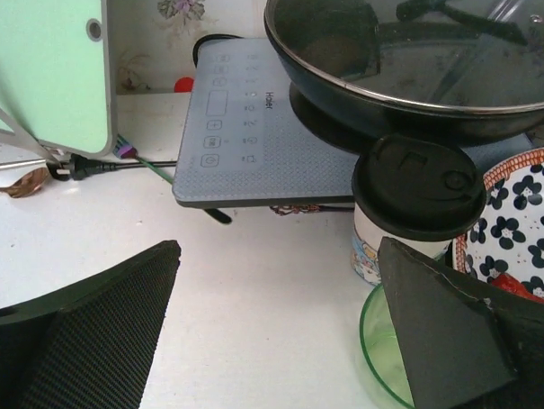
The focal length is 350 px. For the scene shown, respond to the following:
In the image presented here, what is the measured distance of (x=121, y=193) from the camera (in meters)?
0.392

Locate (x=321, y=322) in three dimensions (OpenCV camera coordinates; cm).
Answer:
(4.2, 9.9, 29.6)

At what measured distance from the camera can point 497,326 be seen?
2.66 inches

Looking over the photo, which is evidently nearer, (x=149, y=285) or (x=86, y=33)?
(x=149, y=285)

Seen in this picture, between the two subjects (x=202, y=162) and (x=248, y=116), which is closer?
(x=202, y=162)

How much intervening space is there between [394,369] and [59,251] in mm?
325

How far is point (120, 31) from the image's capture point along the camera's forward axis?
0.484 meters

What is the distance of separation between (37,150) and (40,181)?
1.43 inches

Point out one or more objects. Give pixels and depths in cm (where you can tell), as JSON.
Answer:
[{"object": "green glass bowl", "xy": [384, 349]}, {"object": "lidded cup", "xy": [418, 200], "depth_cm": 21.6}, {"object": "induction hob", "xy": [258, 132], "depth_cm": 37.0}]

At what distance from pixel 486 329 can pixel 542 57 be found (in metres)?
0.359

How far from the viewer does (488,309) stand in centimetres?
7.4

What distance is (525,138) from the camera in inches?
13.78

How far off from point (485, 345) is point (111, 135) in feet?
1.155

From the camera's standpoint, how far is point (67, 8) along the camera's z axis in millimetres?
313

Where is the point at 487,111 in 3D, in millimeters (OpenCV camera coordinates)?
(147, -64, 237)

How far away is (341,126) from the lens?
1.087 feet

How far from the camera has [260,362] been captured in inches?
10.97

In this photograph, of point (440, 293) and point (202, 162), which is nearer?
point (440, 293)
